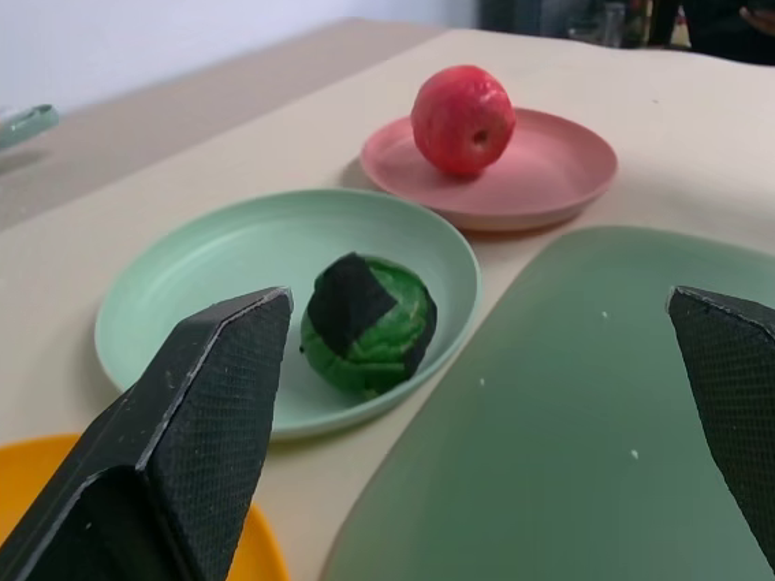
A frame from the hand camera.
### Do you know how wide the pinkish-red apple near column 464, row 119 is (inches)?
3.0 in.

### Work out how far the pinkish-red apple near column 464, row 119 is from the camera's viewpoint. I need it in inches.
14.7 in.

